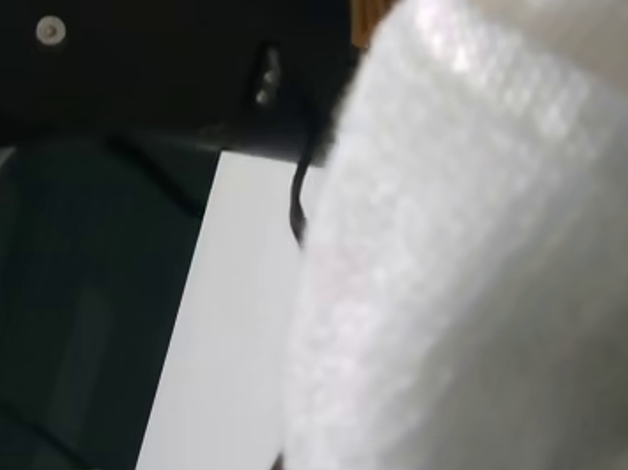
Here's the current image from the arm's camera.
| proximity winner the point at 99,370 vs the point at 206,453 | point at 206,453 |
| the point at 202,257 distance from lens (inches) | 25 |
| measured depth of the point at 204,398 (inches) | 24 |
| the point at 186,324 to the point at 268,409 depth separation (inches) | 4 |
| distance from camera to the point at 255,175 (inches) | 23 |
